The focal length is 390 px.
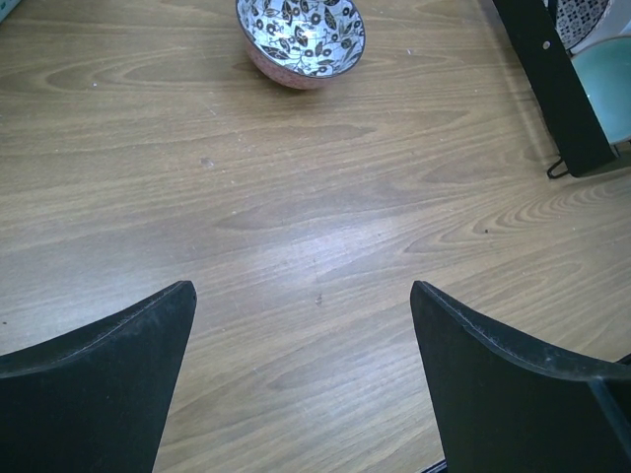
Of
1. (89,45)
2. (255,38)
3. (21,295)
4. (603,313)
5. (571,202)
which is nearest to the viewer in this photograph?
(21,295)

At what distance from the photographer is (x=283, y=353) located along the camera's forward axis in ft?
1.02

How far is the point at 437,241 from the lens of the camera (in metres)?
0.39

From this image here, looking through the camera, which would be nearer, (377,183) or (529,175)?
(377,183)

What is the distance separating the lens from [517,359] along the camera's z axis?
75mm

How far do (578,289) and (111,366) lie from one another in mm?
494

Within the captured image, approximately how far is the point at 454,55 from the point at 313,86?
0.758 feet

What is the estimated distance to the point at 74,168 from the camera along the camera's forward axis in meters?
0.29

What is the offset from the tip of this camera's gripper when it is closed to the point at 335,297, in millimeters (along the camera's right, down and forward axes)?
(22, 30, 189)

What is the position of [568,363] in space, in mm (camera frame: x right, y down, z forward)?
(46, 22, 70)

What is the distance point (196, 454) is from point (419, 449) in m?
0.18

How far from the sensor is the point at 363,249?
35.9cm

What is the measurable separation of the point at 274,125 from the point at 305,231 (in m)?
0.10

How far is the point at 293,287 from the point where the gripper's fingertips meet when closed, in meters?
0.18

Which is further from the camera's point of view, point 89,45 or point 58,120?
point 89,45

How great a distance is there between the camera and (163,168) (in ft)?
1.04

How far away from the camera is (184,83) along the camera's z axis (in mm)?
342

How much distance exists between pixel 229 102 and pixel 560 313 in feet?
1.35

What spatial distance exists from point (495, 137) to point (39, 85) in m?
0.46

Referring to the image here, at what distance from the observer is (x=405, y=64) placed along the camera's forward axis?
1.439 ft

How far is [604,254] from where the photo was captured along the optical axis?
470 mm

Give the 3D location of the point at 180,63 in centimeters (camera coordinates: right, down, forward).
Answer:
(-12.4, -16.0, 34.5)

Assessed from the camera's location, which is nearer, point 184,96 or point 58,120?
point 58,120

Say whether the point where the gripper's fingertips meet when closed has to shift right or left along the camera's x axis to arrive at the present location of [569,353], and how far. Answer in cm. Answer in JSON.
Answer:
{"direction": "right", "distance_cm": 5.9}

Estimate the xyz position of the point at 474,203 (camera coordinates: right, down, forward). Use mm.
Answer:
(171, -41, 420)

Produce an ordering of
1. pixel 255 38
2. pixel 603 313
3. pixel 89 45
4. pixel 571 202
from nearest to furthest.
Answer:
pixel 89 45, pixel 255 38, pixel 603 313, pixel 571 202

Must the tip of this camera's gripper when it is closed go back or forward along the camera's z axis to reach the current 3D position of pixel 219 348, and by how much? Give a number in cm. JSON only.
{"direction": "forward", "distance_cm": 14.6}
